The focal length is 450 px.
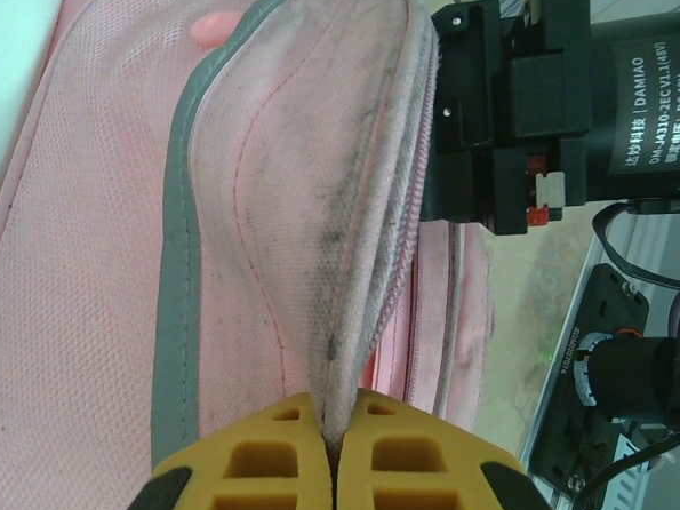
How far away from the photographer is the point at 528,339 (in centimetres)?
36.5

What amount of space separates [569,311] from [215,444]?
389mm

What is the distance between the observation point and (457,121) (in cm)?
12.6

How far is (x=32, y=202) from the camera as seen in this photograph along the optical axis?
7.89 inches

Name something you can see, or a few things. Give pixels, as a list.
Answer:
- backpack (81, 319)

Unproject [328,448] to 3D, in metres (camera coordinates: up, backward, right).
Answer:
(-0.030, -0.069, -0.002)

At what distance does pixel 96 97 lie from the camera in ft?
0.689

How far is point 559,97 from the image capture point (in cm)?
11.4

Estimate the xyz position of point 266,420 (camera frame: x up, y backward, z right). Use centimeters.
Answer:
(-2.9, -7.8, -1.3)

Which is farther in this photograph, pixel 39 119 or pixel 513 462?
pixel 39 119

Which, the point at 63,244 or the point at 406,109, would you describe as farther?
the point at 63,244

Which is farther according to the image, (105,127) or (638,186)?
(105,127)

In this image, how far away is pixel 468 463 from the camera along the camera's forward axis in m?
0.064

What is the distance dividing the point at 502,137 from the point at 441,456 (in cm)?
8.8

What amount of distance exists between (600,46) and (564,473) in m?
0.329

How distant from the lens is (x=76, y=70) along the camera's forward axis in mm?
213

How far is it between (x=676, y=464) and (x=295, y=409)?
0.480m

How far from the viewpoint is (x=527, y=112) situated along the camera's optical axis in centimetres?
11.6
